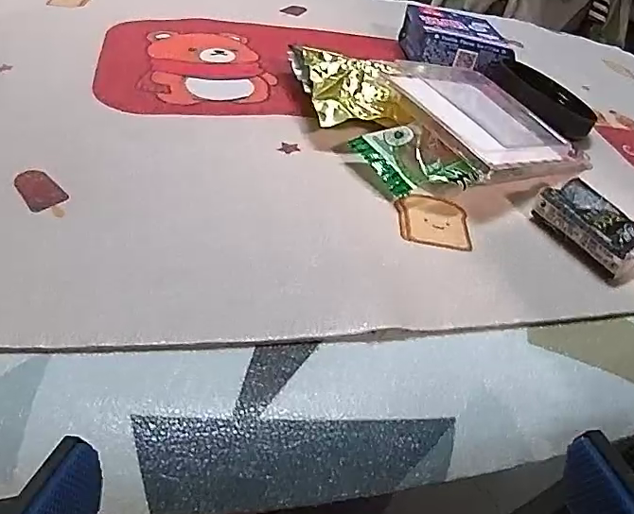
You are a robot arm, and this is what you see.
How far is the surface at (x=216, y=130) located from the surface at (x=420, y=343), in centimetres? A rough figure will do. Just the number. 18
I'm wondering how far the surface at (x=239, y=371) is from the surface at (x=573, y=467). [centimetres] A rough figure will do. Just the number. 14
How far from the surface at (x=262, y=405) is the surface at (x=13, y=2), in centimetres? A rough figure will do. Just the number. 47
